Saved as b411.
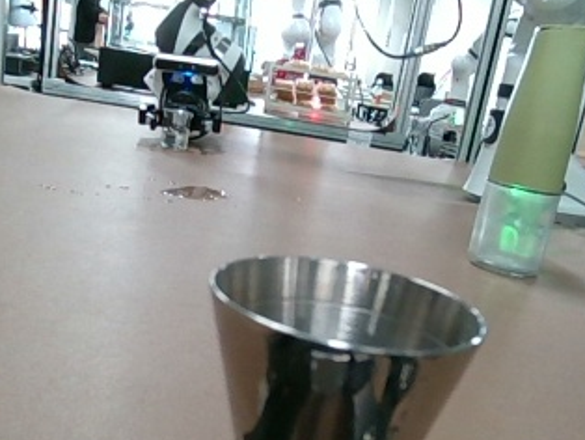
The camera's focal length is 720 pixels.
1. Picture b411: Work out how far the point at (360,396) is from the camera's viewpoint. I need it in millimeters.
112
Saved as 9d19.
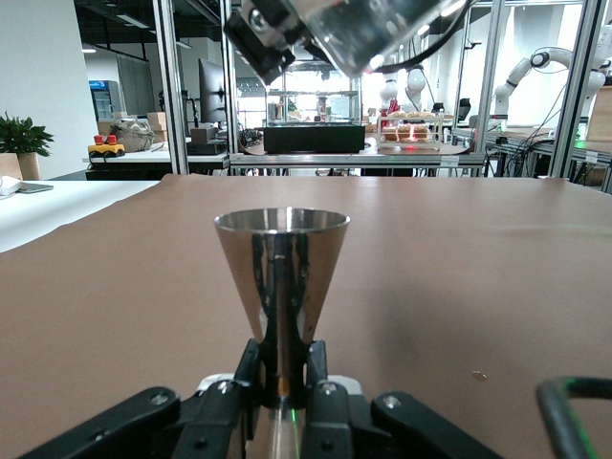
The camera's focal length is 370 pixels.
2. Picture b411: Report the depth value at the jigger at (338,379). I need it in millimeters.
111
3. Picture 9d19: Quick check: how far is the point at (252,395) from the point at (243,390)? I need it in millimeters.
12
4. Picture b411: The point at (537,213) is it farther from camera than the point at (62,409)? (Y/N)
Y
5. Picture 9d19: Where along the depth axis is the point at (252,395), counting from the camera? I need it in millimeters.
135
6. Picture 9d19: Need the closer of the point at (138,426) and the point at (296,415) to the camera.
point at (138,426)
